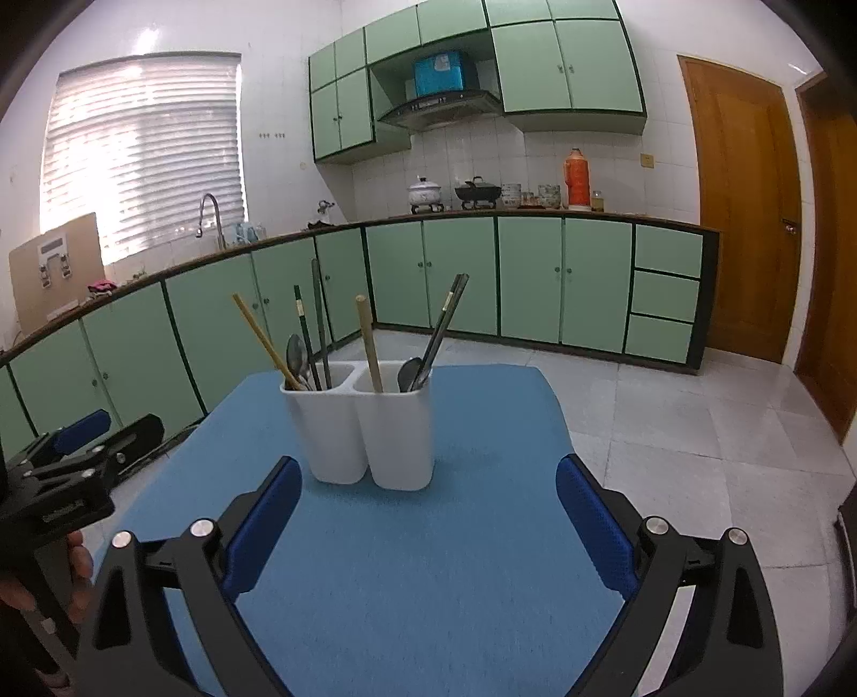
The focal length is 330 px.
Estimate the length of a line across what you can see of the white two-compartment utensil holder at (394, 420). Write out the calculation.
Physical size ≈ 13.7 cm
Edges: (390, 361), (395, 489)
Size in the image = √((395 - 390)² + (489 - 361)²) = 128 px
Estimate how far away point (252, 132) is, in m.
1.626
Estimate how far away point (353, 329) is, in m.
2.199
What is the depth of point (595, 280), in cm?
147.4
